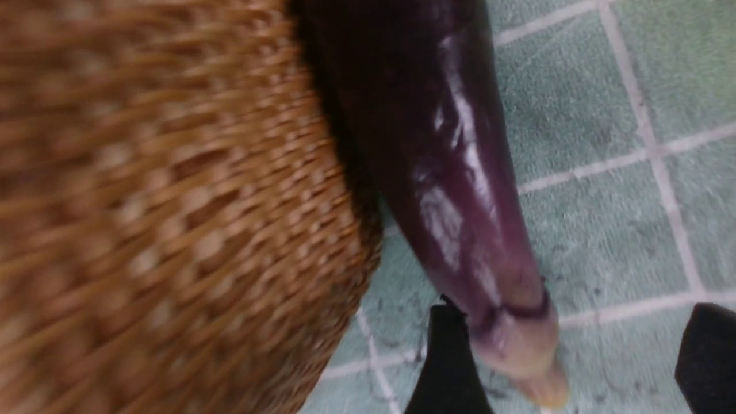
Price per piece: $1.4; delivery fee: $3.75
**depth of the dark-purple eggplant at 437,144**
The depth is 110 mm.

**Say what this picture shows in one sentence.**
It shows a close-up of a purple eggplant beside a brown woven object on a green surface with pale grid lines.

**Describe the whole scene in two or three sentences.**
A long, shiny purple eggplant lies on a greenish surface marked with a grid of pale lines. A brown woven object, like a basket, fills much of the left side. The dark tips of a gripper show near the bottom and right edges.

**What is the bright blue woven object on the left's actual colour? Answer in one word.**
Brown

**What's the distance from my viewpoint to the spot at 587,397?**
I'd say 148 mm.

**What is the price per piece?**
The price per piece is $1.4.

